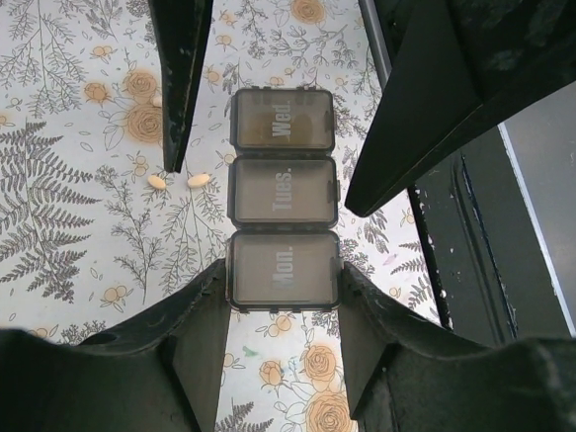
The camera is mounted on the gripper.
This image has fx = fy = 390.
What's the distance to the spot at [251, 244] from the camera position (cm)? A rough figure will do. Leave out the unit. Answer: 13
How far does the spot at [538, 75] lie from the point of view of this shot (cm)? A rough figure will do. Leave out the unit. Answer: 9
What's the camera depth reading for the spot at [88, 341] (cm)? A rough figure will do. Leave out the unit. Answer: 7
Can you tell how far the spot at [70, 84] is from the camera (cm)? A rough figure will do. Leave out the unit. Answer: 34
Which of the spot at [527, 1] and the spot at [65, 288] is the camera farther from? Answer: spot at [65, 288]
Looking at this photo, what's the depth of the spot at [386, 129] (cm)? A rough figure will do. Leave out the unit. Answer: 13
